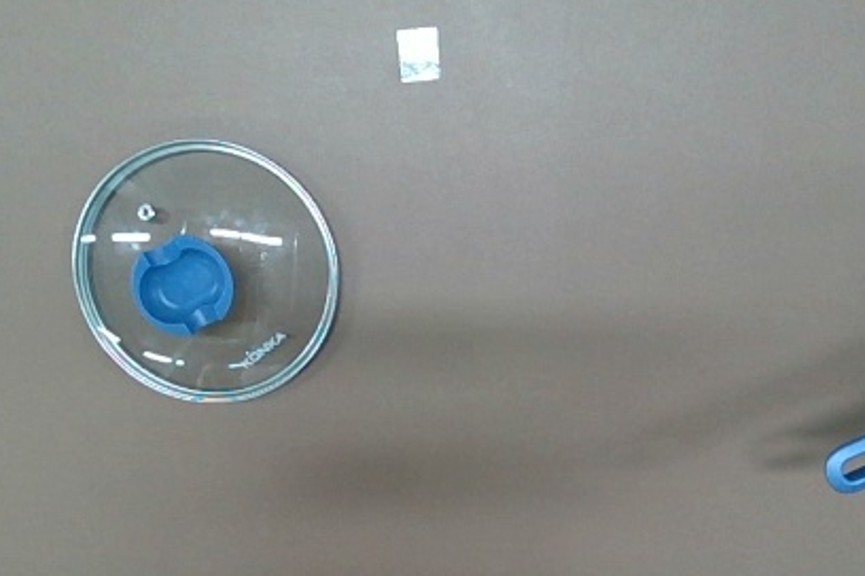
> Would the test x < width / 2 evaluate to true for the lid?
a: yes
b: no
a
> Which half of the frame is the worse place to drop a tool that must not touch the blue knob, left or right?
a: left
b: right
a
